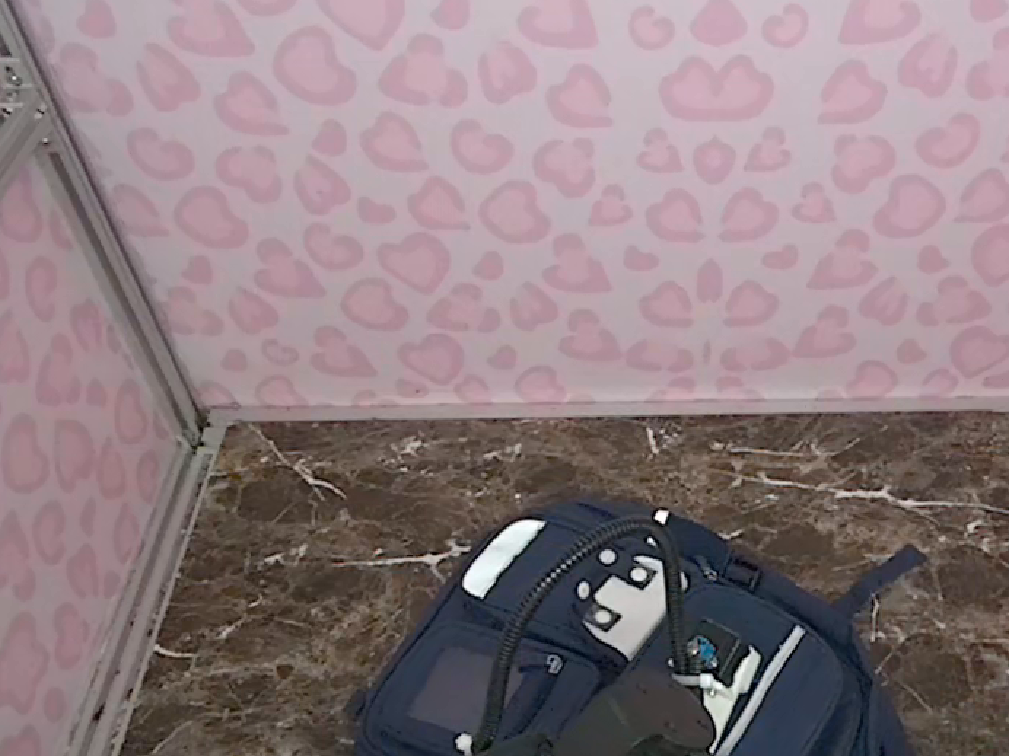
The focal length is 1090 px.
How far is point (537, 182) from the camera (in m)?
1.055
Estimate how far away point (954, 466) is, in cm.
118.2
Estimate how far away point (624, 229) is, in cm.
109.2
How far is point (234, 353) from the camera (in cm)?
120.5
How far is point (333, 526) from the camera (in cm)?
113.3
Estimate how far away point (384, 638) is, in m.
1.045
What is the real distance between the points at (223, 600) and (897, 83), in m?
0.805
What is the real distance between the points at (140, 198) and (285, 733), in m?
0.537
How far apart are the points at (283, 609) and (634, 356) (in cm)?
45.8
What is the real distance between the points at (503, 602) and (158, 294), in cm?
52.9
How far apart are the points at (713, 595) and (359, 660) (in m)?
0.339
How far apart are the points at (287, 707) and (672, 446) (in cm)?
48.2
